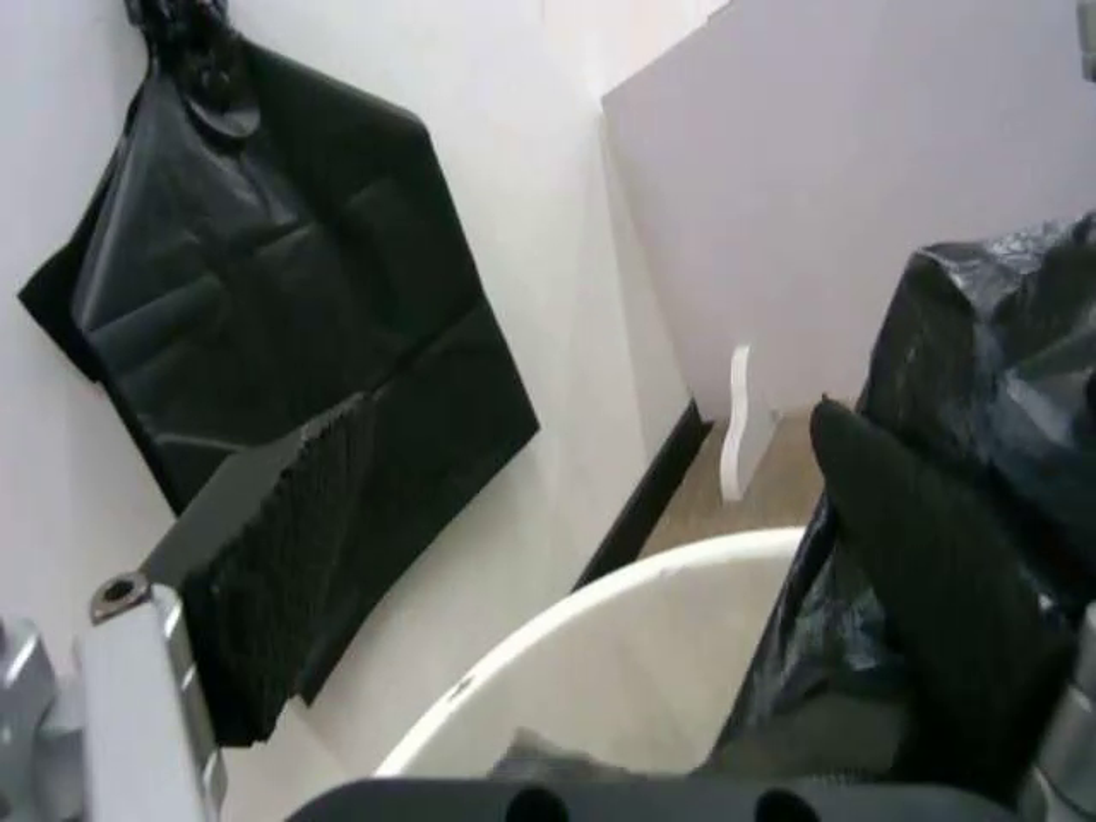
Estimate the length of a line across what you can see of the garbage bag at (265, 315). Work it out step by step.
True span ≈ 30.0 cm
Opposite edges: (122, 419), (445, 185)
Apparent span = √((445 - 122)² + (419 - 185)²) = 399 px
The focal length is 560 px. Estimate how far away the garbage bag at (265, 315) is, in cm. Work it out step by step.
Depth = focal length · true span / apparent span = 560 · 30.0 / 399 = 42.1 cm
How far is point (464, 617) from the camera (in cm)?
55.5
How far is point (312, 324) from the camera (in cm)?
44.1
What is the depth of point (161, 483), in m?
0.370
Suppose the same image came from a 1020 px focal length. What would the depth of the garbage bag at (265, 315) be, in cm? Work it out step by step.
Depth = focal length · true span / apparent span = 1020 · 30.0 / 399 = 76.7 cm
